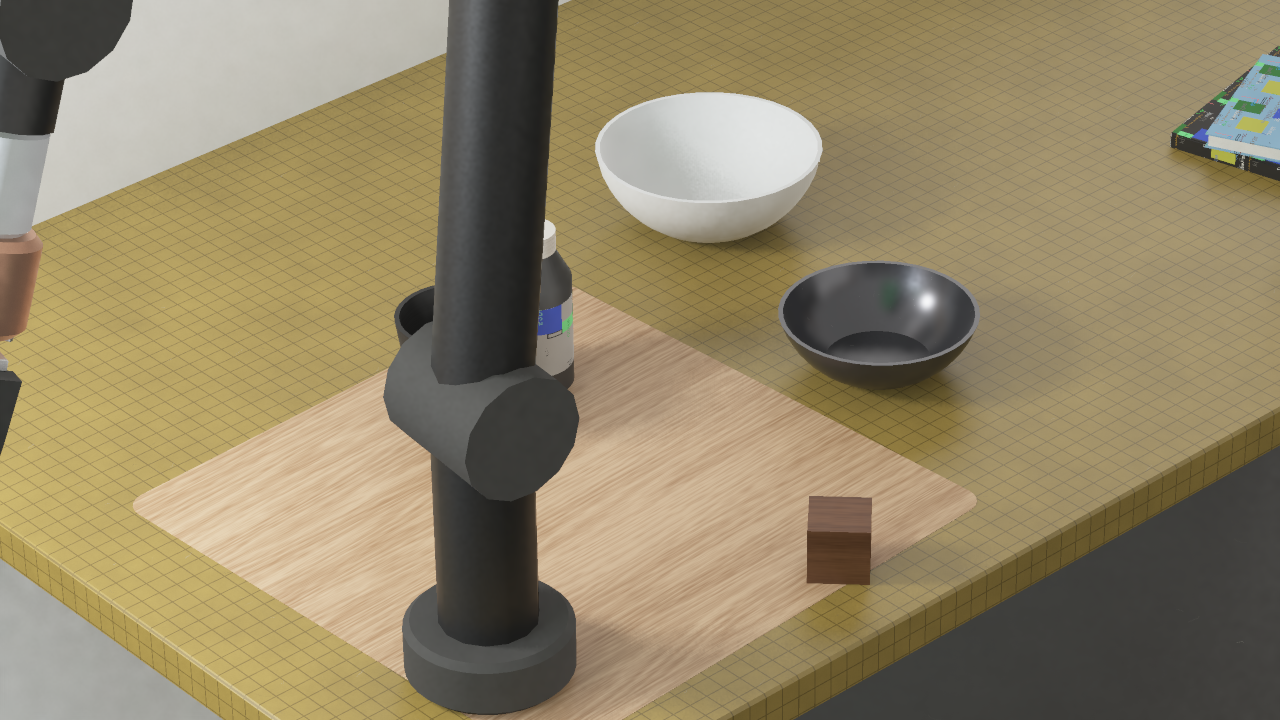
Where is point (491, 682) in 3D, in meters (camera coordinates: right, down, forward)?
(-0.081, 0.177, 2.385)

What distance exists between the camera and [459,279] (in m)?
2.283

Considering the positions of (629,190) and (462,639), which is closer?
(462,639)

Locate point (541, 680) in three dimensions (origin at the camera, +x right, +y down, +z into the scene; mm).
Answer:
(-54, 177, 2397)

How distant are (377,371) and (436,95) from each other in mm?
360

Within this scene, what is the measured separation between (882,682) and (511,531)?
1.210m

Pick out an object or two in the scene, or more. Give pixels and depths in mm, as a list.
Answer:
- bowl [878, 322]: 2734 mm

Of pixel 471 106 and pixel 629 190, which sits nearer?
pixel 471 106

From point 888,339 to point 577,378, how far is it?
0.198 meters

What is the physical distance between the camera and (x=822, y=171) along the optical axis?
114.74 inches

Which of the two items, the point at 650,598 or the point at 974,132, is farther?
the point at 974,132

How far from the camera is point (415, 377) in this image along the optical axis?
233.5 cm

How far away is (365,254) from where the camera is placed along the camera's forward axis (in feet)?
9.281

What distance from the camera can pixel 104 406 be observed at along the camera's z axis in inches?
105.38

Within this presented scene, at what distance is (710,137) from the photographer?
290.1 centimetres

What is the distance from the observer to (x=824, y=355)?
264.4 cm

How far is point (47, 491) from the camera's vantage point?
2.597m

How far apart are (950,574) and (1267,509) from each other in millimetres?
1276
